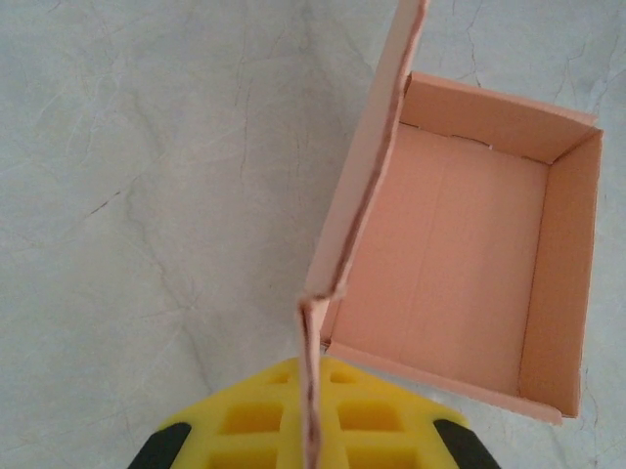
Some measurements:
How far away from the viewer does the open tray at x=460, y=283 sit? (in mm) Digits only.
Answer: 208
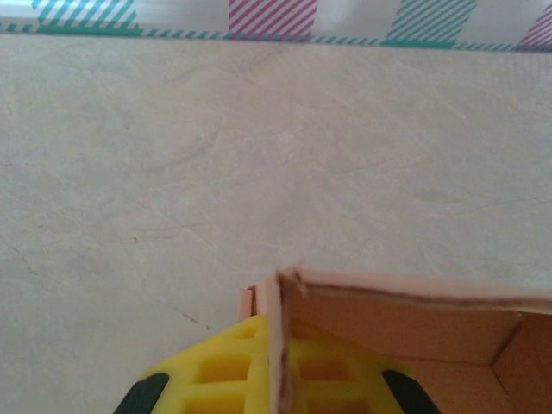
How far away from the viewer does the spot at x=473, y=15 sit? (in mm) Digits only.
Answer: 367
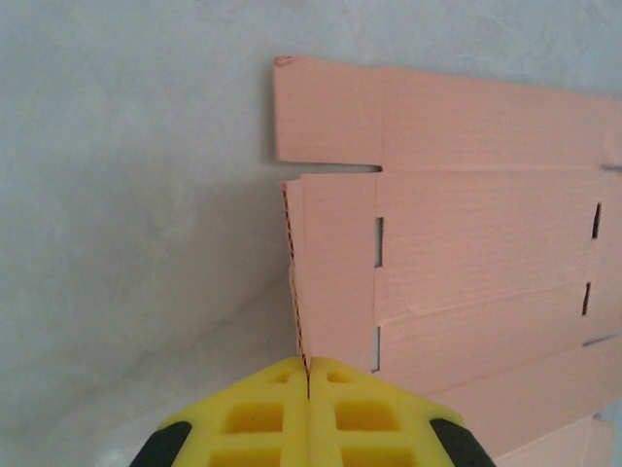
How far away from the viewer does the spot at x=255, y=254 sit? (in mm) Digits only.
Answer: 133
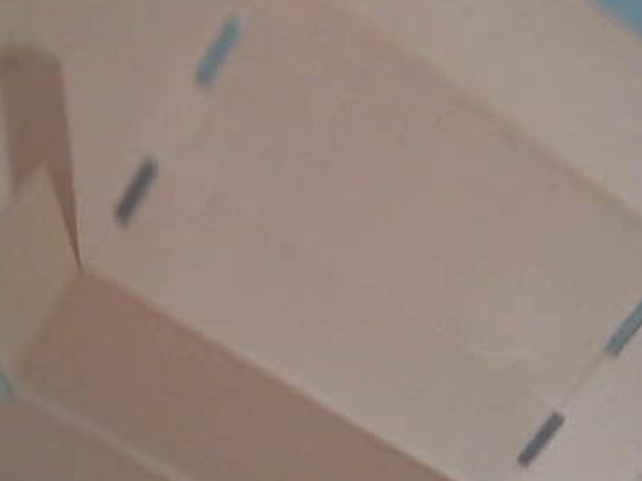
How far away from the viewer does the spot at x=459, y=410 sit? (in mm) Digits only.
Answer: 219
